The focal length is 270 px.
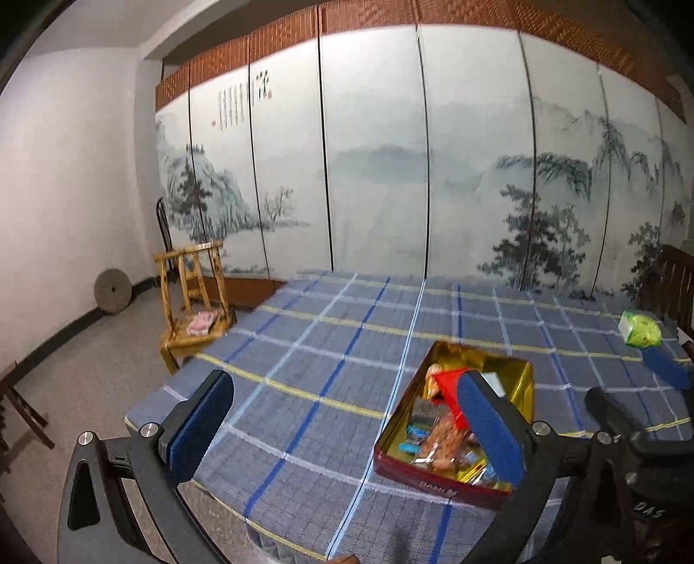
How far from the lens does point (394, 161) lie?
1089 millimetres

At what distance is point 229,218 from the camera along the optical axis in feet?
5.216

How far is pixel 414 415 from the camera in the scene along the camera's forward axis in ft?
1.027

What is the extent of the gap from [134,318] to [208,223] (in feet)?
4.341

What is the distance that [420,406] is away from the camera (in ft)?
1.059

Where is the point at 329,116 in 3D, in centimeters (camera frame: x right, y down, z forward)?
(-7.8, -86.8, 108.7)

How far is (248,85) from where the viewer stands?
1.135 meters

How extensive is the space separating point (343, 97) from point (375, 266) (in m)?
0.875

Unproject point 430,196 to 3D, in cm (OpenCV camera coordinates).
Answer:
(38.4, -44.5, 110.1)

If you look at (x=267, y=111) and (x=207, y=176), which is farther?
(x=207, y=176)

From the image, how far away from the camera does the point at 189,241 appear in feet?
5.850

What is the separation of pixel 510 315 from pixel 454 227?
0.676 meters

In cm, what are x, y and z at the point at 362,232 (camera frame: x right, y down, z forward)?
(8.4, -31.3, 129.9)

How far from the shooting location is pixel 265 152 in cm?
130.6

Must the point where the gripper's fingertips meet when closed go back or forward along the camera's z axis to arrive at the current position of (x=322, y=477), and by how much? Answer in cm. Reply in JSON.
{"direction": "forward", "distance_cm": 13.4}

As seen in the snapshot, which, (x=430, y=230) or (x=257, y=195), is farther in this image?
(x=257, y=195)

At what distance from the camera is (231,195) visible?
1.507 m

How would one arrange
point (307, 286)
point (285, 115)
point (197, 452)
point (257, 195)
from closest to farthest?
point (197, 452)
point (307, 286)
point (285, 115)
point (257, 195)

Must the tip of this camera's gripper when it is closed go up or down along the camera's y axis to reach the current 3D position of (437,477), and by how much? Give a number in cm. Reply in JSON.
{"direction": "down", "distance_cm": 14.7}

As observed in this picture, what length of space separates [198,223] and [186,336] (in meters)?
0.976

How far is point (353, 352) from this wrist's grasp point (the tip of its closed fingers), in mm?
363

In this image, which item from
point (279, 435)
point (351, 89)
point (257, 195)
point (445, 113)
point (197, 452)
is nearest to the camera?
point (197, 452)

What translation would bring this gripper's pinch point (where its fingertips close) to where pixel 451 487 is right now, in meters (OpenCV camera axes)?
(0.110, 0.164, 0.077)

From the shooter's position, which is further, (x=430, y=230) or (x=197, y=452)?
(x=430, y=230)

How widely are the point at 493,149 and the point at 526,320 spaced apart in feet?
2.632

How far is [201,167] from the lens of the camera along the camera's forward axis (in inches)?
57.52

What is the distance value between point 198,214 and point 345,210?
44.09 inches
